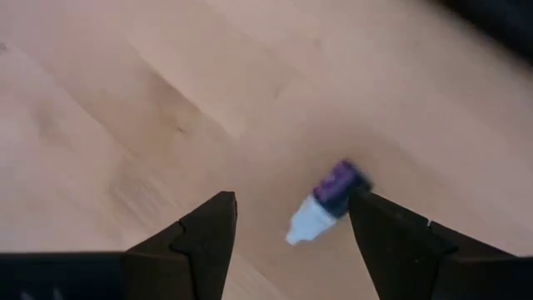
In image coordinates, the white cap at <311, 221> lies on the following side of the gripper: right.
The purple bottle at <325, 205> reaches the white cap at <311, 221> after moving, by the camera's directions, 0.005 metres to the left, 0.009 metres down and 0.006 metres forward.
